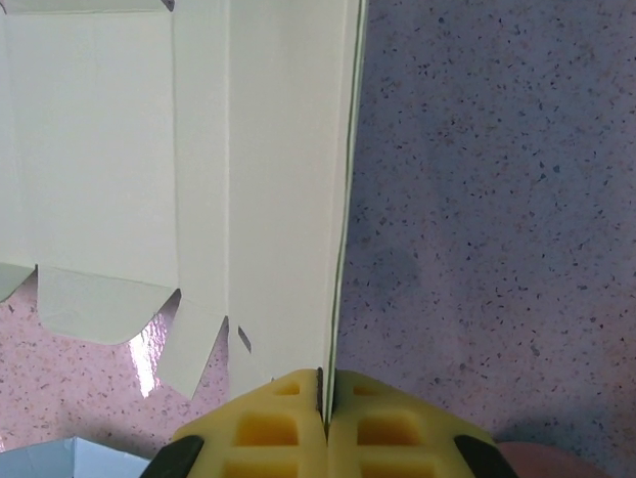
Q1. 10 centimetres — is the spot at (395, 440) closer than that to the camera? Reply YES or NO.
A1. YES

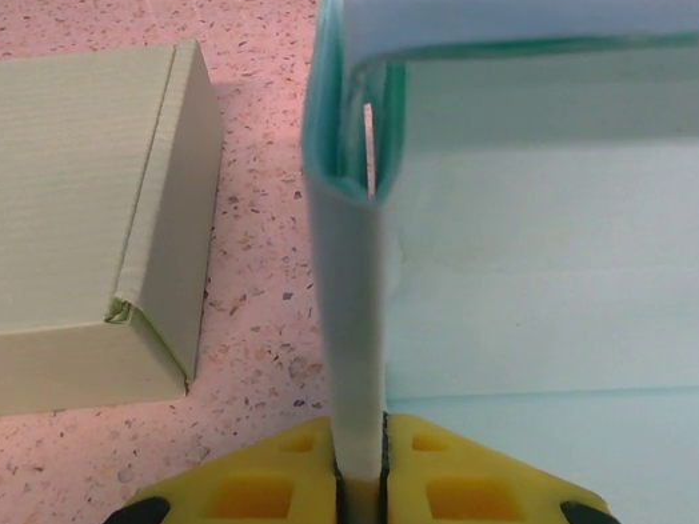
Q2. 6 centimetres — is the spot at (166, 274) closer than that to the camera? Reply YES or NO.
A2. NO

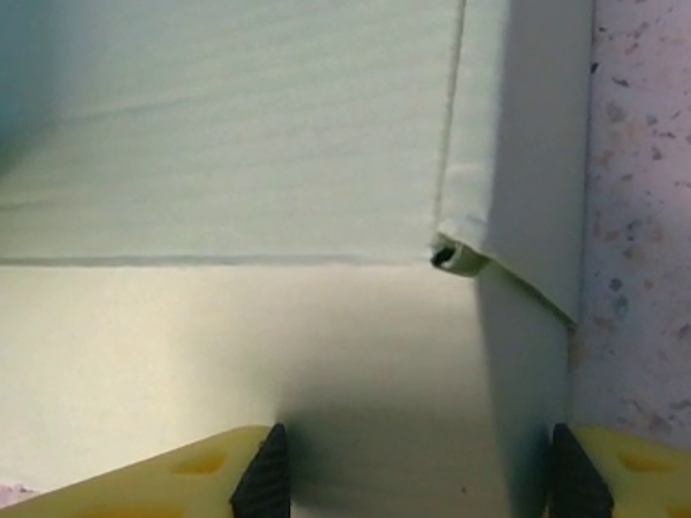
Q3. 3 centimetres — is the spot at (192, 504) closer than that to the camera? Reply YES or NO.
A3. NO

